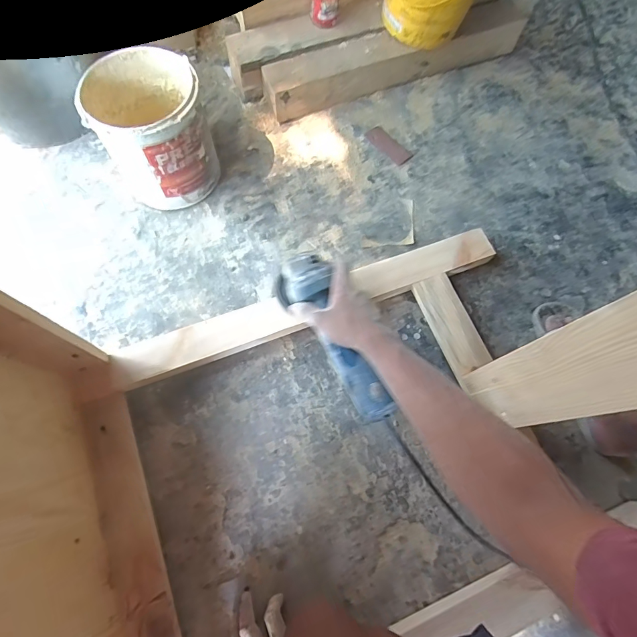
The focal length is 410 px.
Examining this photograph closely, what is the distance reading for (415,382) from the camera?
0.436 m

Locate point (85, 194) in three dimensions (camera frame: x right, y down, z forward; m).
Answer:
(-0.446, -0.237, 0.771)

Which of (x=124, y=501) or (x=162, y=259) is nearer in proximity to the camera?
(x=124, y=501)

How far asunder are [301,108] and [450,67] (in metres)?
0.355

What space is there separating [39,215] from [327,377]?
2.041ft

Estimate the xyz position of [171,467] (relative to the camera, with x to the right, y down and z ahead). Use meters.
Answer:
(-0.218, 0.221, 0.605)

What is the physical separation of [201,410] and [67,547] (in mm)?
233

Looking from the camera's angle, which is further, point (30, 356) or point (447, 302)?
point (447, 302)

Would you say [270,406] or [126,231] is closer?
[270,406]

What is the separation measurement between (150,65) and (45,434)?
1.978 ft

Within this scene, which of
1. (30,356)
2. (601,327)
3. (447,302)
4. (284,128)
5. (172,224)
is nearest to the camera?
(601,327)

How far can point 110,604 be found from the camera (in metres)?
0.507

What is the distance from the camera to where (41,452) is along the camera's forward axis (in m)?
0.478

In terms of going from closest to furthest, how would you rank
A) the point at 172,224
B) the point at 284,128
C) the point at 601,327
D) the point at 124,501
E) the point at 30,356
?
the point at 601,327, the point at 30,356, the point at 124,501, the point at 172,224, the point at 284,128

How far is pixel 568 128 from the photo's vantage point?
2.890 ft

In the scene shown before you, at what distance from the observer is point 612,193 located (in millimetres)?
826

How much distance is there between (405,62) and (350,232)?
385 millimetres

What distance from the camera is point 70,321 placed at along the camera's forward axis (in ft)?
2.263

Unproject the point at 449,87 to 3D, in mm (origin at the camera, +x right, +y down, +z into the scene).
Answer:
(289, -510, 888)

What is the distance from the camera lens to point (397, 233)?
0.768 m

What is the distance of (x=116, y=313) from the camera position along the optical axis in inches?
27.48

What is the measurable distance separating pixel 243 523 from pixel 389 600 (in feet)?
0.757

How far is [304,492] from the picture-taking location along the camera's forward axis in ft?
2.015
